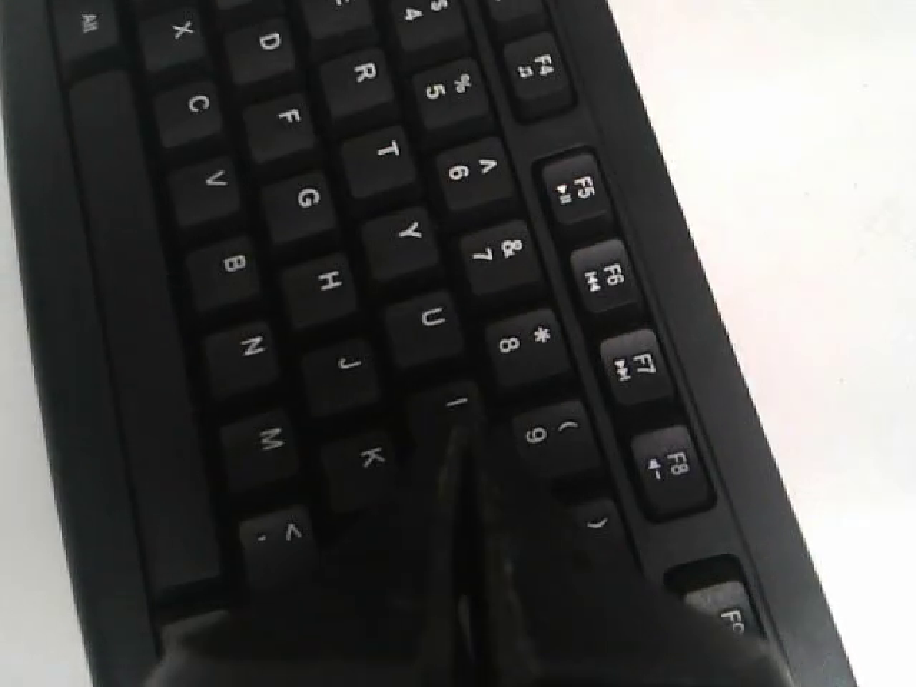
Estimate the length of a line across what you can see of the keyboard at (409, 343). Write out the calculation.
Physical size ~ 14.9 cm
Endpoints: (33, 343), (729, 343)
Size in pixels = 729 - 33 = 696 px
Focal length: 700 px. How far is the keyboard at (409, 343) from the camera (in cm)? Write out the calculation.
Distance from the camera = focal length * physical size / size in pixels = 700 * 14.9 / 696 = 15.0 cm
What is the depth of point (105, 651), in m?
0.142
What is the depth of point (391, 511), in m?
0.086
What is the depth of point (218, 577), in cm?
14.0
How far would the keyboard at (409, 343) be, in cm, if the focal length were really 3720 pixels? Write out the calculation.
Distance from the camera = focal length * physical size / size in pixels = 3720 * 14.9 / 696 = 79.6 cm
